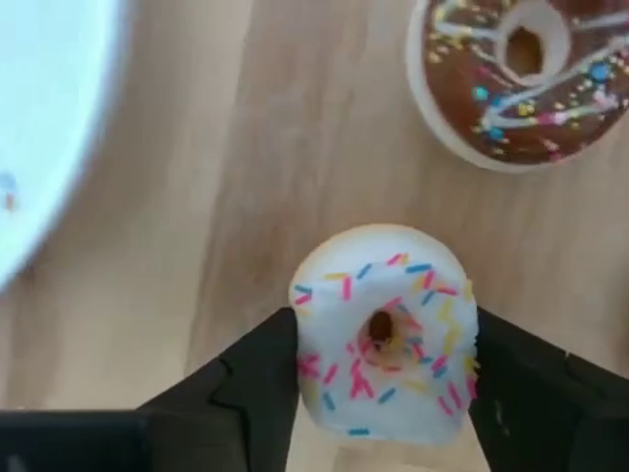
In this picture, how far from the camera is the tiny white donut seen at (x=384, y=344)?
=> Somewhere near 10.1cm.
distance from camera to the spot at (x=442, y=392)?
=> The depth is 9.6cm.
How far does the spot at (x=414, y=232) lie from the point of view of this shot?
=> Maybe 10.2cm.
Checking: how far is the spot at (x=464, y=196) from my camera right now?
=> About 10.4cm from the camera.
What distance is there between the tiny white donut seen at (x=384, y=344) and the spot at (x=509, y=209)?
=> About 4.6cm.
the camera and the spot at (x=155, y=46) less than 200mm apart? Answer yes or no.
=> Yes
